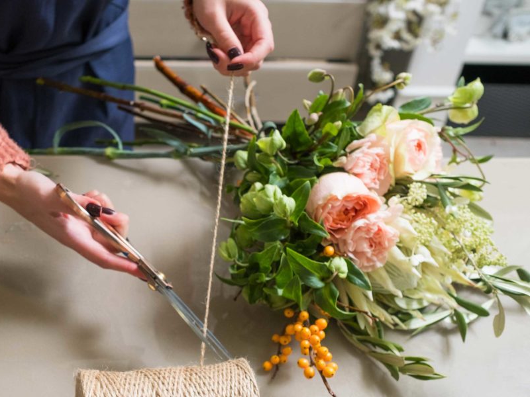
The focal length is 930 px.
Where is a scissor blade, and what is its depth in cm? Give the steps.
Location: (195, 323)
Edge pixels: (161, 286), (228, 358)
Size in pixels = √((228 - 161)² + (358 - 286)²) = 98 px
Actual size ≈ 10.0 cm
Depth = focal length × actual size / size in pixels = 930 × 10.0 / 98 = 94.9 cm
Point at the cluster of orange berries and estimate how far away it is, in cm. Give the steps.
Location: (305, 344)
Edge pixels: (285, 309), (333, 375)
Size in pixels = √((333 - 285)² + (375 - 309)²) = 82 px
Actual size ≈ 8.0 cm
Depth = focal length × actual size / size in pixels = 930 × 8.0 / 82 = 90.7 cm
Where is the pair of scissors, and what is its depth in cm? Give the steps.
Location: (147, 270)
Edge pixels: (58, 183), (230, 358)
Size in pixels = √((230 - 58)² + (358 - 183)²) = 245 px
Actual size ≈ 24.6 cm
Depth = focal length × actual size / size in pixels = 930 × 24.6 / 245 = 93.4 cm
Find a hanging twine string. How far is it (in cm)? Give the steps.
Location: (218, 210)
Edge pixels: (201, 364), (232, 76)
Size in pixels = √((232 - 201)² + (364 - 76)²) = 290 px
Actual size ≈ 31.9 cm
Depth = focal length × actual size / size in pixels = 930 × 31.9 / 290 = 102.3 cm
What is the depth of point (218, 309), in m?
0.991
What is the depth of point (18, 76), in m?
1.278
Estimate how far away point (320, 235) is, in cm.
91.1
